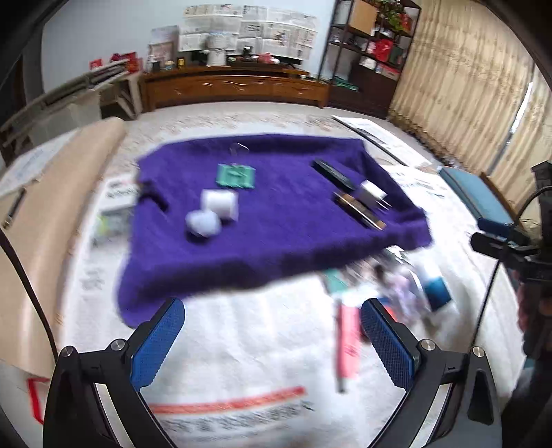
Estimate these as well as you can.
[request] Estimate the camera's range to the white plug charger. [mm]
[reply] approximately 261 mm
[request] How far off is the brown lighter from whoever took this picture in mm?
[reply] approximately 252 mm
[request] Determine the length of the green binder clip. [mm]
[reply] approximately 49 mm
[request] How far are the brown lighter located at (359, 210) and the white bulb located at (203, 223) from each other in mm?
[reply] approximately 186 mm
